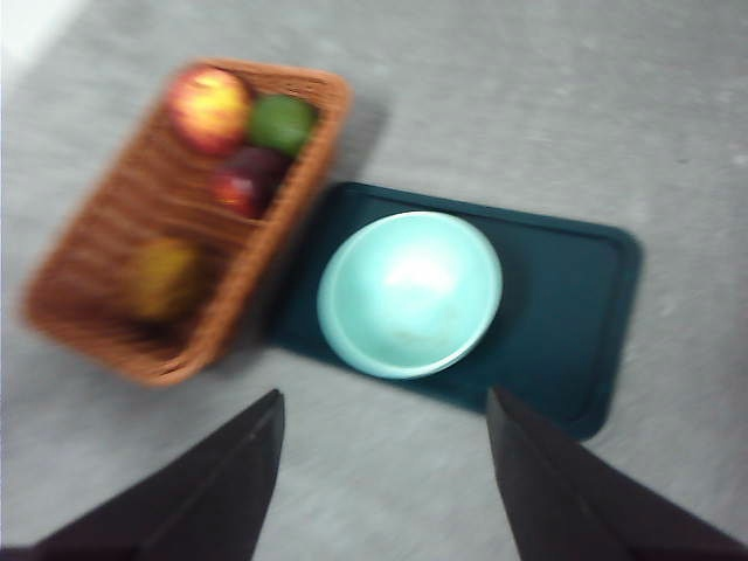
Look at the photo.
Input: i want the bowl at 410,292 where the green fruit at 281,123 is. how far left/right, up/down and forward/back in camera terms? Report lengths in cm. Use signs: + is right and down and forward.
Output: -11, -15, 4
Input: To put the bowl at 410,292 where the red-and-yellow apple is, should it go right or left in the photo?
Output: left
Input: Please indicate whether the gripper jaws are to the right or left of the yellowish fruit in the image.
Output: right
